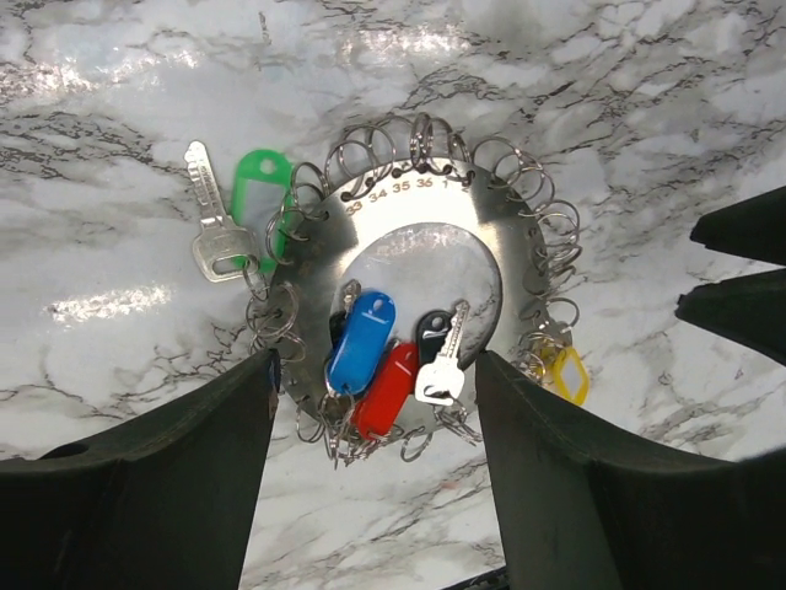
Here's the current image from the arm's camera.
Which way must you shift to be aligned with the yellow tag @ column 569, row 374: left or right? right
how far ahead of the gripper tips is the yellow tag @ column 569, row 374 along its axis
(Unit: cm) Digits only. 6.4
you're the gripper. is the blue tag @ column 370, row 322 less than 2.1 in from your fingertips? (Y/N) N
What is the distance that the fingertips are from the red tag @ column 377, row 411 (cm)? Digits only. 8.0
